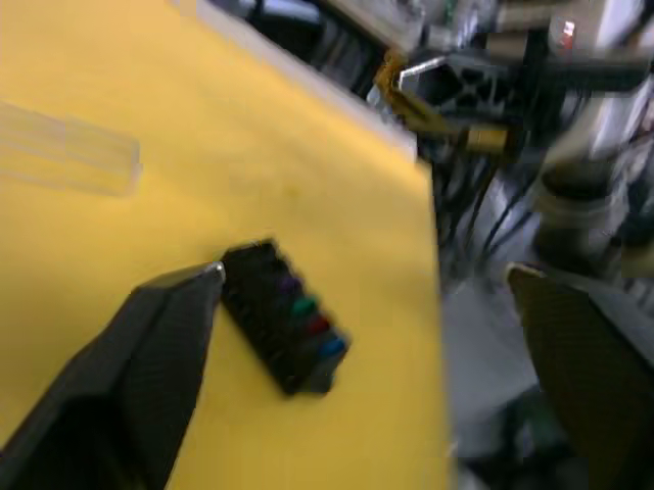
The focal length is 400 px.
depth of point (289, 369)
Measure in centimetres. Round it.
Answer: 22 cm
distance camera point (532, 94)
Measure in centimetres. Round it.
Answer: 16 cm
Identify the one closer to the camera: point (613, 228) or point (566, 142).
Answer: point (566, 142)
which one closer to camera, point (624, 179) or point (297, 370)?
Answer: point (297, 370)
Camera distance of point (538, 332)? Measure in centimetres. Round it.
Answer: 9 cm
